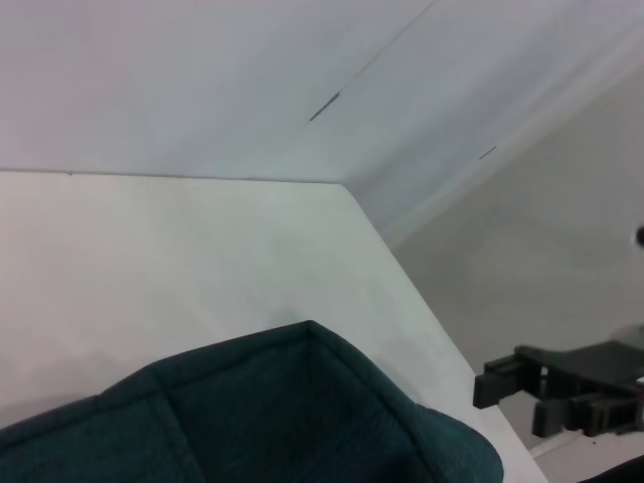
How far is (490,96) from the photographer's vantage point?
910 millimetres

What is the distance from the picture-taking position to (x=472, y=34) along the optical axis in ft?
2.208

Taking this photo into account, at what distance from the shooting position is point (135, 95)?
0.440 m

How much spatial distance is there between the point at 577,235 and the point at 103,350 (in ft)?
4.104

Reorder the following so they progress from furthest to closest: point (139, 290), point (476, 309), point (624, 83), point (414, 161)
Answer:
1. point (476, 309)
2. point (624, 83)
3. point (414, 161)
4. point (139, 290)

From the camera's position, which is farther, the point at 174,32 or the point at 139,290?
the point at 139,290

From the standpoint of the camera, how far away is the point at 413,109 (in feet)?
2.572

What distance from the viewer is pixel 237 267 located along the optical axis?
0.583 m

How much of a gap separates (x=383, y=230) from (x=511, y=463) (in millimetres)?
664

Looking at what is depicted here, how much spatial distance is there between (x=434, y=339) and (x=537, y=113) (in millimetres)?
562

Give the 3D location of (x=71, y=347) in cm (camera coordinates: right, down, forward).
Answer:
(-15.5, 6.6, 39.3)

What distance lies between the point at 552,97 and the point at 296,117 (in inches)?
27.12

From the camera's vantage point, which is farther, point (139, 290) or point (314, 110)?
point (314, 110)

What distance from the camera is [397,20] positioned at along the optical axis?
0.552 meters

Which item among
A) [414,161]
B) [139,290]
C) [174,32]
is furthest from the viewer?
[414,161]

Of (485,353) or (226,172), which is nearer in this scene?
(226,172)

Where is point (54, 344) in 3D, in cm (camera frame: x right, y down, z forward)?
(-16.2, 6.2, 38.5)

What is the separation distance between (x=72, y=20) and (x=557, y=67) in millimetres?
819

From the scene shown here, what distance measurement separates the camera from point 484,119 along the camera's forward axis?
39.65 inches

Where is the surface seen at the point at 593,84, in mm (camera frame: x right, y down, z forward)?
(535, -310, 1195)

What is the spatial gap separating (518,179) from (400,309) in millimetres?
754

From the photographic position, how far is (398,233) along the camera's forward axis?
1.480 metres

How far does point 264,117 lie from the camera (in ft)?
1.902
